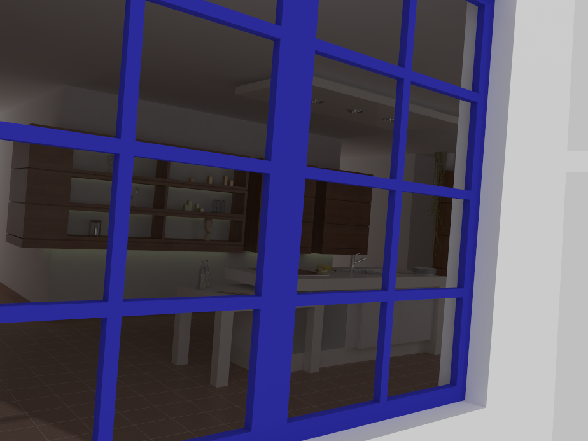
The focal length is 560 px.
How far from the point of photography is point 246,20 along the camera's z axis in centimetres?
134

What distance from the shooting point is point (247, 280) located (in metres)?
4.80

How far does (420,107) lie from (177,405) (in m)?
3.41

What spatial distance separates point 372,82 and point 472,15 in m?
2.82

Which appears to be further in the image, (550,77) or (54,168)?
(54,168)

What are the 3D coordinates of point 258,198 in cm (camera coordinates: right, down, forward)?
(-45, -28, 718)

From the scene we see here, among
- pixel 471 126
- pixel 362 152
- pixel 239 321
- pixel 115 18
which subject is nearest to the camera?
pixel 471 126

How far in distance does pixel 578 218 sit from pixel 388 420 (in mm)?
1178

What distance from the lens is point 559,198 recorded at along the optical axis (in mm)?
2145

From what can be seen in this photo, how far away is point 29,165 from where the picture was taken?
547cm

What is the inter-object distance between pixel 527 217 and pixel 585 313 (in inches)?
25.1

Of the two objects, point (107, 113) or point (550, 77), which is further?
point (107, 113)

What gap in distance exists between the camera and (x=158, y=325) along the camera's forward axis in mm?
6189

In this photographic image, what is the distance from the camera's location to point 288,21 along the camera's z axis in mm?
1414

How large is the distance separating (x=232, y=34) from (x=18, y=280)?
189 inches

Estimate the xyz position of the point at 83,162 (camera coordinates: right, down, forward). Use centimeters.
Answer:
(-225, -62, 607)

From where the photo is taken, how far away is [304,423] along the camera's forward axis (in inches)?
59.8

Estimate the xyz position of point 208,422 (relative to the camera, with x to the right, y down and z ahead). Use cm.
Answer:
(-53, 124, 350)

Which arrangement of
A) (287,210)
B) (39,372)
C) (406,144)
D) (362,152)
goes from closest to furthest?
1. (287,210)
2. (39,372)
3. (406,144)
4. (362,152)

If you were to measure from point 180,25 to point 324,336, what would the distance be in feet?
9.18

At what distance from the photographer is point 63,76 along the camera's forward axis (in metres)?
5.55

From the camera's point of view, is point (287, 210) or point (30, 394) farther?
point (30, 394)

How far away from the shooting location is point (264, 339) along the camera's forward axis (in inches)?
55.8
